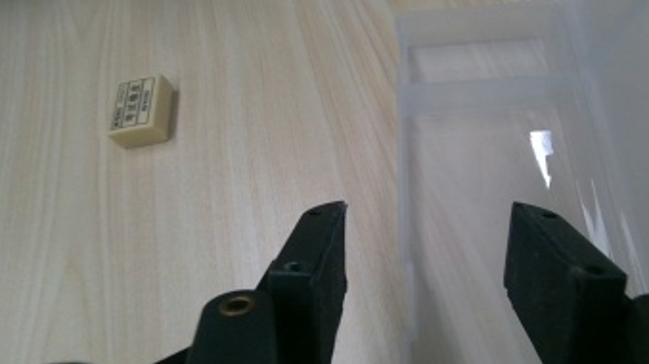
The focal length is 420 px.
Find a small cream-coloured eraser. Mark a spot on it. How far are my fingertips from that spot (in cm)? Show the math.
Where the fingertips would meet: at (419, 227), depth ≈ 11.2 cm
Small cream-coloured eraser: at (140, 121), depth ≈ 18.6 cm
Ahead = object depth - fingertip depth = 18.6 - 11.2 = 7.4 cm
Right of the fingertips ≈ -11.9 cm
Down from the fingertips ≈ -4.3 cm
Total distance = √(ahead² + right² + down²) = √(7.4² + (-11.9)² + (-4.3)²) = 14.7 cm
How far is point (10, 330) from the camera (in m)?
0.16
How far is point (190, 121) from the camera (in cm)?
19.9
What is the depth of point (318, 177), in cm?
17.8
